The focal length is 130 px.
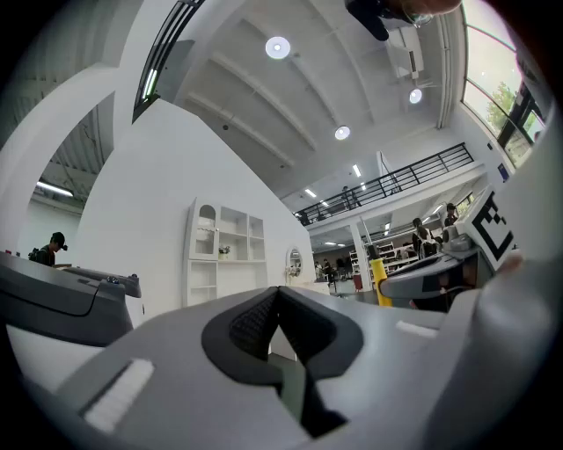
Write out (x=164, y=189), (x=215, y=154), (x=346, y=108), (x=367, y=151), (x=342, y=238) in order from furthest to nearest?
(x=342, y=238) → (x=367, y=151) → (x=346, y=108) → (x=215, y=154) → (x=164, y=189)

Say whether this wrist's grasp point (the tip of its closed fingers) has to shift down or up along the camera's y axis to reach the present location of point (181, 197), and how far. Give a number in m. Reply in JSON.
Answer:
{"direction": "up", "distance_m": 0.362}

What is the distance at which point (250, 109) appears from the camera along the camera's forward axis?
12.722 feet

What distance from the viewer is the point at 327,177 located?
20.125ft

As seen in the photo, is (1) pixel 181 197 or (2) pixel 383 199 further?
(2) pixel 383 199

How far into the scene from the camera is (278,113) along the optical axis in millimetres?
4142

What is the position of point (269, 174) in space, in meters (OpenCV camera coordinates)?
(-0.439, -2.360, 6.166)

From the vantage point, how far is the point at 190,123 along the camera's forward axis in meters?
1.652

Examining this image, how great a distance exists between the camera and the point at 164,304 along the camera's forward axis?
0.909 meters

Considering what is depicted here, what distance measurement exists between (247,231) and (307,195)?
5492 millimetres

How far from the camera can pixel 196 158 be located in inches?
64.29

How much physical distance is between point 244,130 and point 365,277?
22.260ft

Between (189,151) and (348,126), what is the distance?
18.815 ft

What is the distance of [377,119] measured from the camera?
12.678ft

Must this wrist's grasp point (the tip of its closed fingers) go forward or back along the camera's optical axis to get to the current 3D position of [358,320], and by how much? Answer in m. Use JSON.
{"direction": "back", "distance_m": 0.054}

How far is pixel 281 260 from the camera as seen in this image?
7.747 feet

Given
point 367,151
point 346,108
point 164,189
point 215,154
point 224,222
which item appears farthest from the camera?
point 367,151

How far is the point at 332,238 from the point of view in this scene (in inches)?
256.40

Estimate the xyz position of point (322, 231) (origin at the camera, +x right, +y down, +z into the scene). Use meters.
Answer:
(1.814, 0.347, 5.353)

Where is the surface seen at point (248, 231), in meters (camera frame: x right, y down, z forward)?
(-0.388, 0.107, 1.678)

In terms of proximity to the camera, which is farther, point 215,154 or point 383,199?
point 383,199

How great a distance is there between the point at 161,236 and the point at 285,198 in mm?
6048

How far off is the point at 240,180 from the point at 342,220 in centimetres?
412.8

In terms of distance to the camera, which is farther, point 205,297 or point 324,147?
point 324,147

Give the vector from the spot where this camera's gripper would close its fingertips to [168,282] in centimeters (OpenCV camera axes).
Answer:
(-108.3, 52.7, 90.2)

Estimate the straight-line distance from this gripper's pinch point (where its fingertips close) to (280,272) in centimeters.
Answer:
227.4

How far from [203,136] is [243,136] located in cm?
336.4
